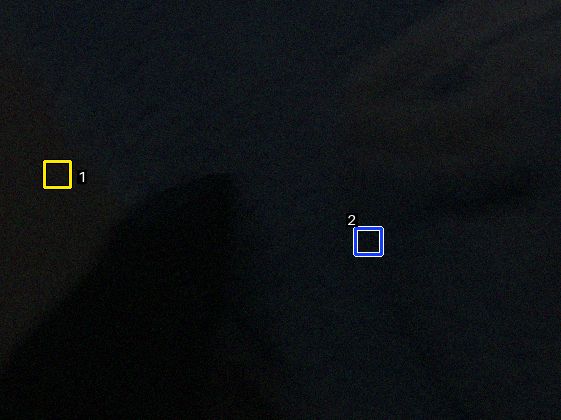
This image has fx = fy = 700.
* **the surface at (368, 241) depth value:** 101 mm.
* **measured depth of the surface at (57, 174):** 106 mm.
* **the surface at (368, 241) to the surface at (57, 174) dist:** 47 mm.
